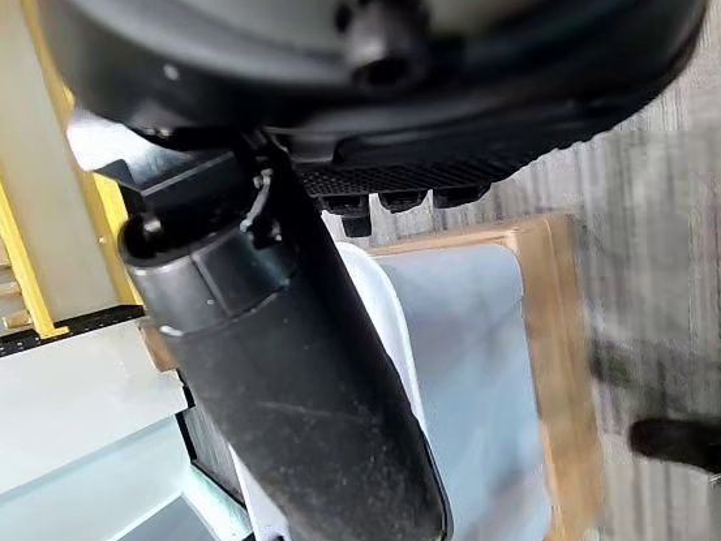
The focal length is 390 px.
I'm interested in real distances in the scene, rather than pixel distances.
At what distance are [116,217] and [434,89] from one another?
1.890m

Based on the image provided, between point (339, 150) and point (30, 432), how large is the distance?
2.285 metres

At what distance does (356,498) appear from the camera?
0.066 m

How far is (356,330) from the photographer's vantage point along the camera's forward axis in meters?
0.063

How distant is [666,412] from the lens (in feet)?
1.830

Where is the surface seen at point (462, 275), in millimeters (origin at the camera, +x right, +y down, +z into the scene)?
(106, 6, 409)

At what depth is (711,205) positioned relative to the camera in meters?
0.481

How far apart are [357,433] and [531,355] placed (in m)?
0.508

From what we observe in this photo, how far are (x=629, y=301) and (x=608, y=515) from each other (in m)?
0.382

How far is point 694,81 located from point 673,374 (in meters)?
0.376

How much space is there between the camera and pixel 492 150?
0.068 metres

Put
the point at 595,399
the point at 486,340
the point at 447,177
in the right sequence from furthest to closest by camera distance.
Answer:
the point at 595,399
the point at 486,340
the point at 447,177

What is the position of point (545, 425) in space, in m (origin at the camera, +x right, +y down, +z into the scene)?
(0.250, 0.210, 0.523)

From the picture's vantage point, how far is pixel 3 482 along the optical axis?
158.8 cm

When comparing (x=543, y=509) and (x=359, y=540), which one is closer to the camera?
(x=359, y=540)

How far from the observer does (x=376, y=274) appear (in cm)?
30.5

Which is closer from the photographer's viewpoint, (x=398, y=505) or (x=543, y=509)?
(x=398, y=505)

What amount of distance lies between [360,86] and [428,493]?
7.2 cm

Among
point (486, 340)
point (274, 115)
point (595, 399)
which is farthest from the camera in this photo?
point (595, 399)

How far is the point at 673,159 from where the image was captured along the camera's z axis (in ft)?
1.629

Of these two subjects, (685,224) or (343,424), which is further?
(685,224)

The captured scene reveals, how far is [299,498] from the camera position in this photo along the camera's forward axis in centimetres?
6.7

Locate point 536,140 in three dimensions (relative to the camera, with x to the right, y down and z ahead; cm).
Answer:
(2.8, -2.1, 6.4)
